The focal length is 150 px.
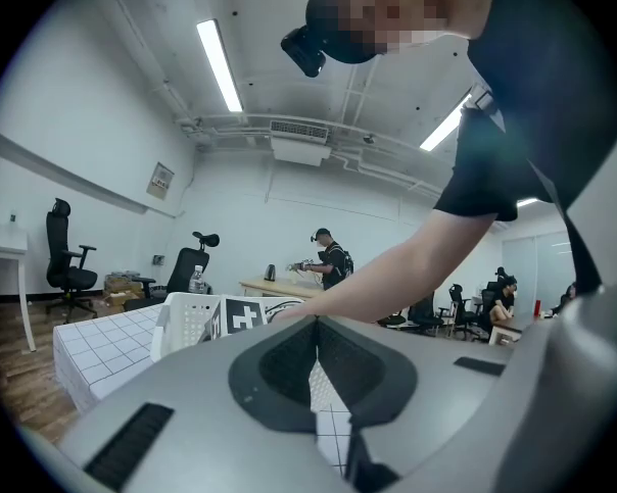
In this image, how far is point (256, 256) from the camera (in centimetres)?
260.2

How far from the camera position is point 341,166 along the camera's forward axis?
3064 millimetres

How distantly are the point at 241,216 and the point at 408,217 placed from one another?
341.4 cm

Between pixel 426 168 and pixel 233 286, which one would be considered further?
pixel 426 168

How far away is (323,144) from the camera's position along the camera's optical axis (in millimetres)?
2382

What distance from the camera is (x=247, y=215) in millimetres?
2669

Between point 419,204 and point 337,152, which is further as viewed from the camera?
point 419,204

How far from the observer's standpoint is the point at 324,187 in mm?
2933

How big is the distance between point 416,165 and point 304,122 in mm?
2591

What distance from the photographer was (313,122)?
2238 mm

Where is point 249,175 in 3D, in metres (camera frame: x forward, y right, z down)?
(2.817, -1.184, -1.433)

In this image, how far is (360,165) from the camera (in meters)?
2.758

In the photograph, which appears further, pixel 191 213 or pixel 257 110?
pixel 191 213

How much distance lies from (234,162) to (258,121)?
1.031m

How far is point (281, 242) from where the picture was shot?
267.8cm

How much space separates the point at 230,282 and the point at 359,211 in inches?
107.46

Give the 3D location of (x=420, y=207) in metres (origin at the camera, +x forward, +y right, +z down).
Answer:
(3.057, 2.608, -0.898)

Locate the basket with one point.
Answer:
(186, 325)
